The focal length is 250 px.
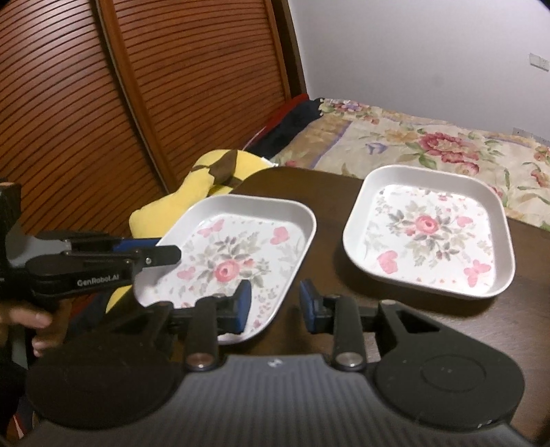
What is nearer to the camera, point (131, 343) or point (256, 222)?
point (131, 343)

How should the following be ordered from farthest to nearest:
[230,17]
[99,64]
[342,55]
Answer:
[342,55] → [230,17] → [99,64]

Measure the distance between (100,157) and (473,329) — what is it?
793 millimetres

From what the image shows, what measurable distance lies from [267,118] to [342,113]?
0.364 meters

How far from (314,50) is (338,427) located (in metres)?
1.857

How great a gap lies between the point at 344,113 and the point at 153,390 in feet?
4.057

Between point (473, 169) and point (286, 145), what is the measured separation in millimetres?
691

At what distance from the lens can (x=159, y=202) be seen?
1.398 feet

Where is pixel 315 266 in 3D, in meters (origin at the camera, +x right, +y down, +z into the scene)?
(0.032, 0.034, 0.207)

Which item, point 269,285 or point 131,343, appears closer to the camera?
point 131,343

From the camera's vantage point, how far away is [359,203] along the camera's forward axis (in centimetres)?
22.1

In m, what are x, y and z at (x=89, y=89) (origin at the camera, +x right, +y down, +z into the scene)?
(-0.489, -0.353, 0.452)

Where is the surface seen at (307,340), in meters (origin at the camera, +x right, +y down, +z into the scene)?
(0.020, 0.079, 0.160)

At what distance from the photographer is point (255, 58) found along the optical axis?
0.852 meters

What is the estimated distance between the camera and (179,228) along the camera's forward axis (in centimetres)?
25.5

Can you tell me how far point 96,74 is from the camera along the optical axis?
450 millimetres

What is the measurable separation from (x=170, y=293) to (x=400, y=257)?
203mm

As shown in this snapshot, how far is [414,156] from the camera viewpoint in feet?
2.545

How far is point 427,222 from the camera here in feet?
0.685

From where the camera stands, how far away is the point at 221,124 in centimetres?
83.4

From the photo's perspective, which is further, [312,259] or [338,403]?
[312,259]

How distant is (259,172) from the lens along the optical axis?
344 millimetres

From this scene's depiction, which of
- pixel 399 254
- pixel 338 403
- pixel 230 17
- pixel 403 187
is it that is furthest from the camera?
pixel 230 17
